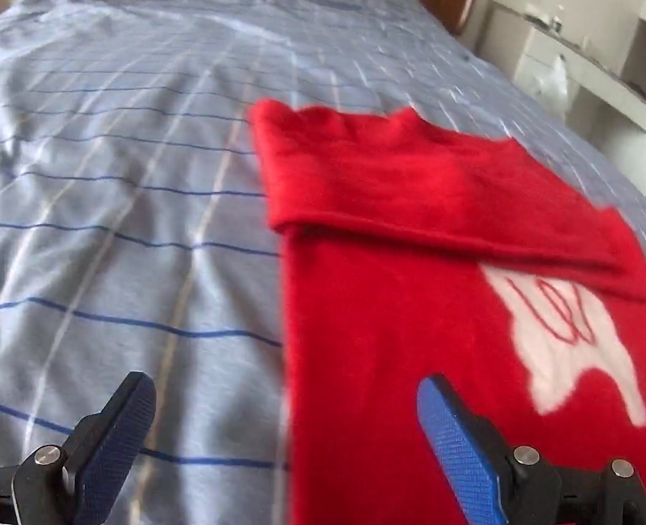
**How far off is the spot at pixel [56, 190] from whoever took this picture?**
18.8 centimetres

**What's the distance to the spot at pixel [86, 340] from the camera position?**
13.0 centimetres

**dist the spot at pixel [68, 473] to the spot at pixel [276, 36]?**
66.1 centimetres

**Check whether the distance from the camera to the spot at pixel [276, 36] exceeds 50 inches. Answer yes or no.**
no

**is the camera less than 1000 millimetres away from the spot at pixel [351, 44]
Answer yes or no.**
yes

